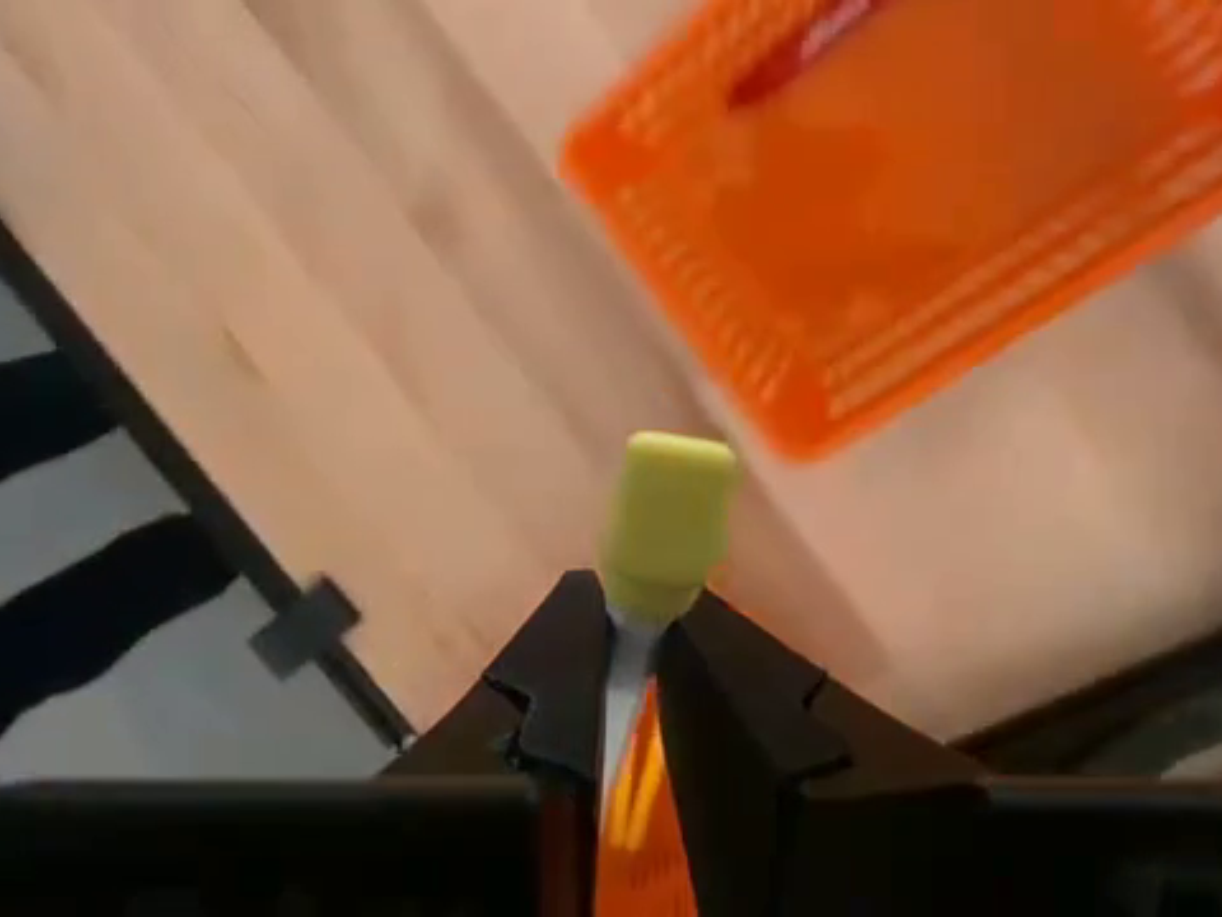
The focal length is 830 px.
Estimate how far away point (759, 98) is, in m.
0.254
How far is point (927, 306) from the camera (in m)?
0.255
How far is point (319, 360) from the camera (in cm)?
32.8
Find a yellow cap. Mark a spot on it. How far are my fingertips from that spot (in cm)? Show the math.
Where the fingertips would meet: at (638, 606), depth ≈ 10.9 cm
Yellow cap: at (663, 546), depth ≈ 7.6 cm
Ahead = object depth − fingertip depth = 7.6 − 10.9 = -3.3 cm
Right of the fingertips ≈ -0.1 cm
Down from the fingertips ≈ -1.1 cm
Total distance = √(ahead² + right² + down²) = √((-3.3)² + (-0.1)² + (-1.1)²) = 3.5 cm
